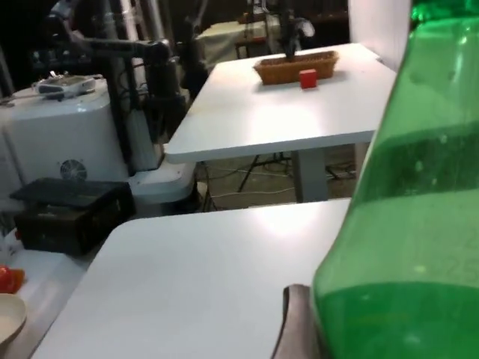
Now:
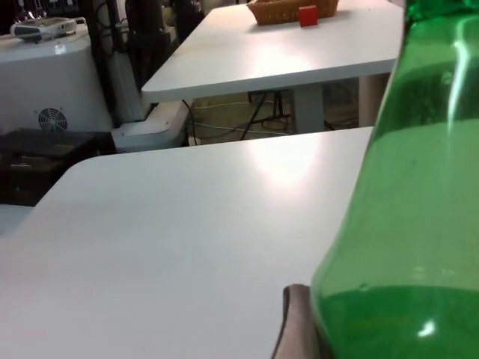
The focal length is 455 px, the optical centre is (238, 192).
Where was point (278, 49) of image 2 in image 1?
[282, 112]
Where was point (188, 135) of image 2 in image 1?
[196, 181]
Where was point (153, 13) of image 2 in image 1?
[169, 79]
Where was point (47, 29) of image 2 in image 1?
[70, 88]
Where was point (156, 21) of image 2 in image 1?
[173, 85]
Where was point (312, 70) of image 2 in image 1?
[314, 135]
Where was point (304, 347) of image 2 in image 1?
on the gripper
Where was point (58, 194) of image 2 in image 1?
[106, 255]
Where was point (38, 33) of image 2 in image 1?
[61, 91]
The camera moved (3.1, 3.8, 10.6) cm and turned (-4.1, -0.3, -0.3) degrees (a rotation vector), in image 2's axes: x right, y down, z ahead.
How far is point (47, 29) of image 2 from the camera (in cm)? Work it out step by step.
Same point in image 1: (70, 88)
Lens distortion: small
Corrected for the turn = (70, 88) rotated by (4.1, 0.3, 0.3) degrees = (70, 52)
Parallax in x = 70 - 47 = 23 px
Pixels from centre = 70 - 238 = -168 px
Depth = (focal length × move right - pixels from centre × move ahead) / parallax = (455 × 3.1 - (-168) × 10.6) / 23 = (1410.5 - (-1780.8)) / 23 = 3191.3 / 23 = 138.8 cm
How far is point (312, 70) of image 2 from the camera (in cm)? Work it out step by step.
Same point in image 1: (314, 135)
Lens distortion: small
Corrected for the turn = (314, 135) rotated by (4.1, 0.3, 0.3) degrees = (318, 102)
Parallax in y = 102 - 70 = 32 px
Pixels from centre = 102 - 192 = -90 px
Depth = (focal length × move down - pixels from centre × move ahead) / parallax = (455 × 3.8 - (-90) × 10.6) / 32 = (1729 - (-954)) / 32 = 2683 / 32 = 83.8 cm
